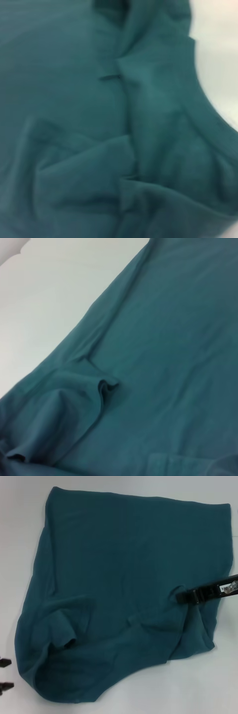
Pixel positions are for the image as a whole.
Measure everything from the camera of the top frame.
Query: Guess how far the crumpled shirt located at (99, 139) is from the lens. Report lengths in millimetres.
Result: about 323 millimetres
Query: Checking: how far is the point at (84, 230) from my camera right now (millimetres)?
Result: about 273 millimetres
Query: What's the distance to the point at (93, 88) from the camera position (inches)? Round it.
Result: about 14 inches
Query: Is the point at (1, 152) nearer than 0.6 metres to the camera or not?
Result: yes
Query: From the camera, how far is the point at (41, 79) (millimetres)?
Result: about 388 millimetres
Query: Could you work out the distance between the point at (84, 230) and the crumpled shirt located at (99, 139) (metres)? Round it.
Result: about 0.09 metres
